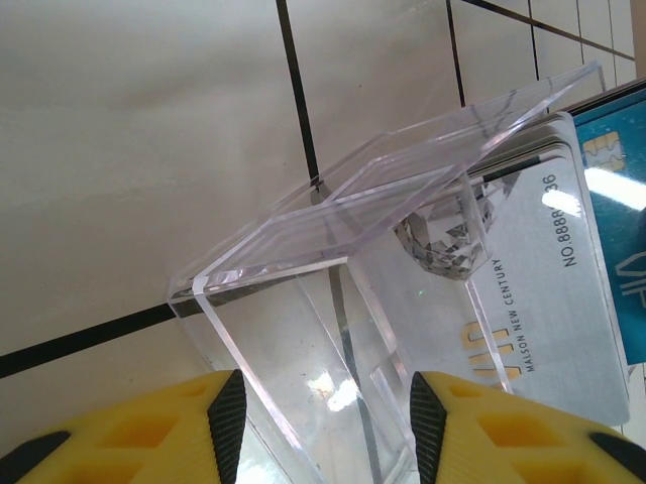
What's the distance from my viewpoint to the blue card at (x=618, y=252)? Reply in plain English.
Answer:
The range from the camera to the blue card at (x=618, y=252) is 110 mm.
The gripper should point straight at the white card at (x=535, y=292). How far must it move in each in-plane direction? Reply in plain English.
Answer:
To face the white card at (x=535, y=292) head-on, the hand should translate 52 mm to the right and 17 mm up.
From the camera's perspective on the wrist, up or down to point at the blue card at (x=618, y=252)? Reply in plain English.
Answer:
To be aimed dead at the blue card at (x=618, y=252), I should move in my camera view up.
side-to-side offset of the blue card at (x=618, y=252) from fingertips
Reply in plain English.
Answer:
I need to move sideways to line up with the blue card at (x=618, y=252), and the move is 81 mm to the right.
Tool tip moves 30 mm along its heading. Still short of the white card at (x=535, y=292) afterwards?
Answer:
no
